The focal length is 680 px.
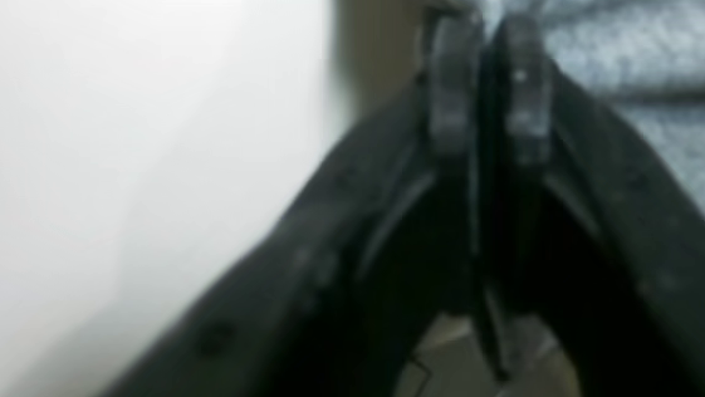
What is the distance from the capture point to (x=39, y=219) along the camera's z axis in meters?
0.182

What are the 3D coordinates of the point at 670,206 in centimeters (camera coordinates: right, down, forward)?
(3.5, 0.1, 7.1)

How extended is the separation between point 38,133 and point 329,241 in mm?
124

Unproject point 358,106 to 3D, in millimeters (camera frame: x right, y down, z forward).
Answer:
(2, -26, 193)

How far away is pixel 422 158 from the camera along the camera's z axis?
8.8 cm

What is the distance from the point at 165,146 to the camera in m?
0.184

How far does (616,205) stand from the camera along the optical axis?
72 mm

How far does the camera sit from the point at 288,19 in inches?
7.24

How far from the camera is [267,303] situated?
2.78 inches

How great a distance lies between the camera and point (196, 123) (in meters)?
0.184

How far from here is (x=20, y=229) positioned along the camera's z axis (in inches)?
7.14

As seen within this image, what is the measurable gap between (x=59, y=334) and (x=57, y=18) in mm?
76

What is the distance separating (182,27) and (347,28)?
0.041 meters

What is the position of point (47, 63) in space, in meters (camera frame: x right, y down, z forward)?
(-0.070, -0.032, 0.175)

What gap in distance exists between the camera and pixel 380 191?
0.271 feet
